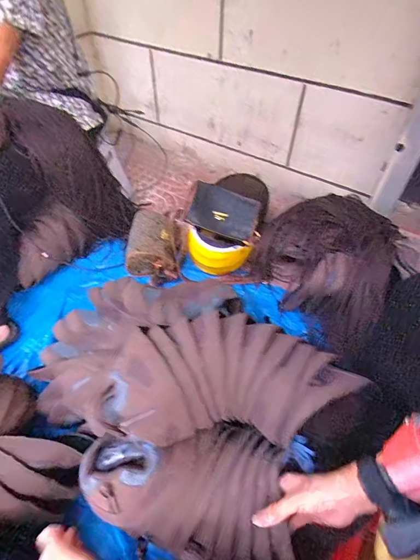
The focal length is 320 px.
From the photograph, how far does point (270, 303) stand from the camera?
1.000 m

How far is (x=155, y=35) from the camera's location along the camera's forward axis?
1340 mm

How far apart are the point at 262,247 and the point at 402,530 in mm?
738

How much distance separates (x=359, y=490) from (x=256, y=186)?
0.941 metres

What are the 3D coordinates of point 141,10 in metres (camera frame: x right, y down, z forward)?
(-0.267, -1.059, 1.254)

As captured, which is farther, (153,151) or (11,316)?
(153,151)

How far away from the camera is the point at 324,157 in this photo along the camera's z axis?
1.210 metres

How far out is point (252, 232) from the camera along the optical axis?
0.979 m

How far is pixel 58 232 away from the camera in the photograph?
104.6cm

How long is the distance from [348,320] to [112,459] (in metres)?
0.691

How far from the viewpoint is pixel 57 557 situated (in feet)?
1.150

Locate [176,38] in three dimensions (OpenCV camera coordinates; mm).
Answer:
(-137, -981, 1298)

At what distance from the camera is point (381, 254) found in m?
0.958

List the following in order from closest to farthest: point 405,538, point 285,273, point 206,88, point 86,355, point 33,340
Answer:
point 405,538 → point 86,355 → point 33,340 → point 285,273 → point 206,88

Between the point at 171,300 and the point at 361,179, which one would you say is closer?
the point at 171,300

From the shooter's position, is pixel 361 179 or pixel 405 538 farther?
pixel 361 179

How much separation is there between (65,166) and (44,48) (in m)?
0.299

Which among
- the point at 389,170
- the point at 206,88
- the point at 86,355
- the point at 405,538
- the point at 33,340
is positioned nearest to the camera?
the point at 405,538

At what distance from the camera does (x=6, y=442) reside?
1.940 feet

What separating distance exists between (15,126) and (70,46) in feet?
0.873

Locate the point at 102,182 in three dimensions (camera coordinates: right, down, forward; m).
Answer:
(-0.367, -0.331, 1.091)

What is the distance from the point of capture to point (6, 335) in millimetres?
872

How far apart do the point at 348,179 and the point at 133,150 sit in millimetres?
880
